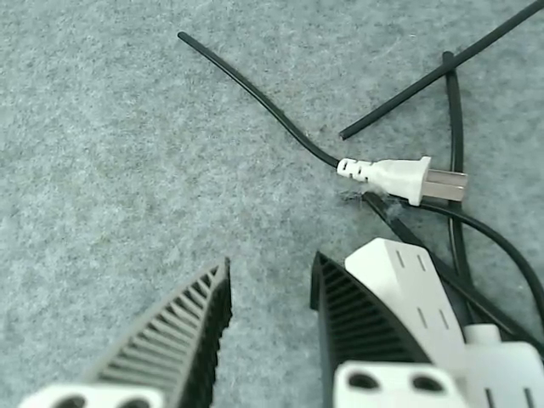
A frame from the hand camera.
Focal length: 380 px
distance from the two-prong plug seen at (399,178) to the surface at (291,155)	2.2 inches
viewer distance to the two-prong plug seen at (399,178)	6.3 inches
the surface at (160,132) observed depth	8.3 inches
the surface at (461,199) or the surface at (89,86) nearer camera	The surface at (461,199)
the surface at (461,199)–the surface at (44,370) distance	7.9 inches
